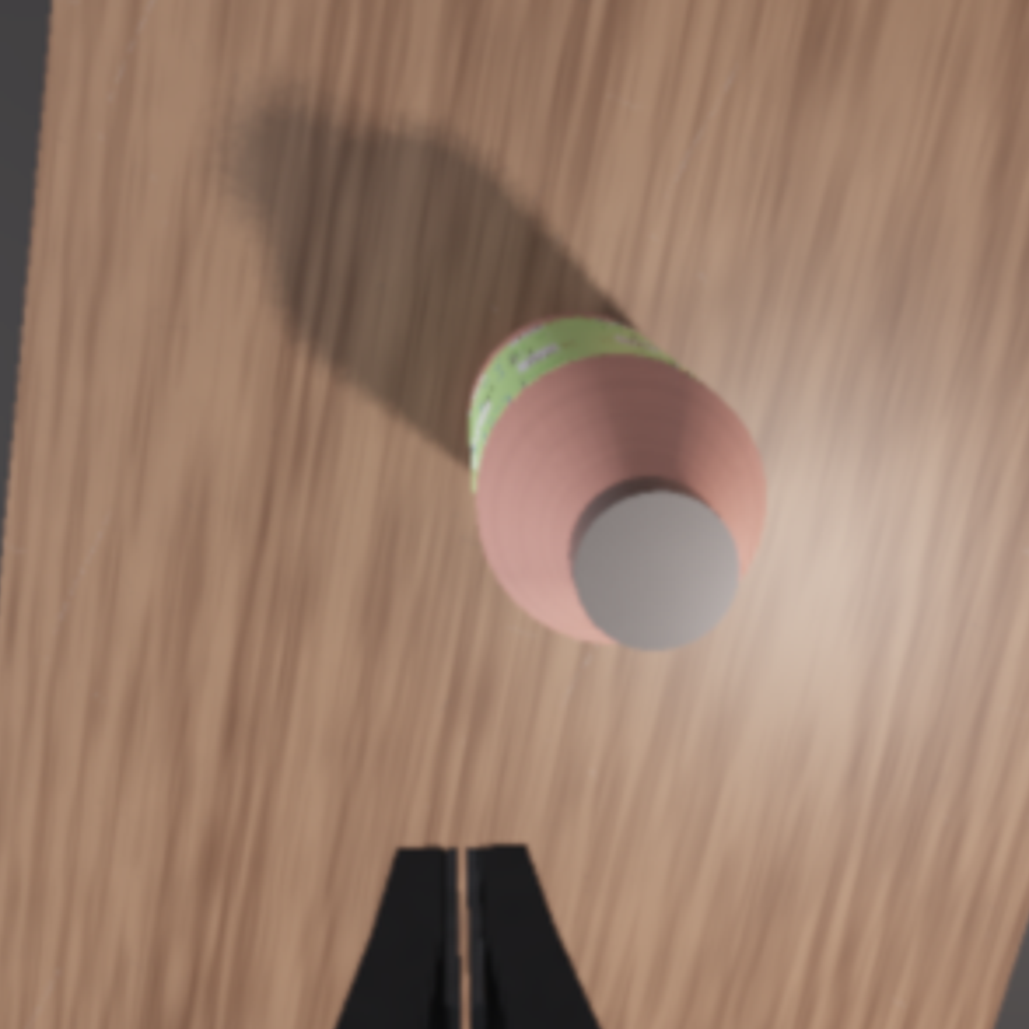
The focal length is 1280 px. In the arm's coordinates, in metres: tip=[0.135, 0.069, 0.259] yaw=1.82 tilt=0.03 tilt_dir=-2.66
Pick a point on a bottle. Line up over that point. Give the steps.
Bottle: pixel (610, 470)
Going straight down, the gripper lands at: (456, 468)
Error right in the image ≈ 0.030 m
Error up in the image ≈ 0.029 m
Image right, in the arm's axes = (cos(yaw), sin(yaw)) = (cos(1.82), sin(1.82)) = (-0.247, 0.969)
Image up, in the arm's axes = (-sin(yaw), cos(yaw)) = (-0.969, -0.247)
Move = error right · image right + error up · image up = 0.030 · (-0.247, 0.969) + 0.029 · (-0.969, -0.247) = (-0.036, 0.022) m
New position = tip + move = (0.135, 0.069) + (-0.036, 0.022) = (0.099, 0.091) m
Distance to move = √((-0.036)² + 0.022²) = 0.042 m
Lined up to begin with (within 0.02 m)? 0.042 ≥ 0.02, so no
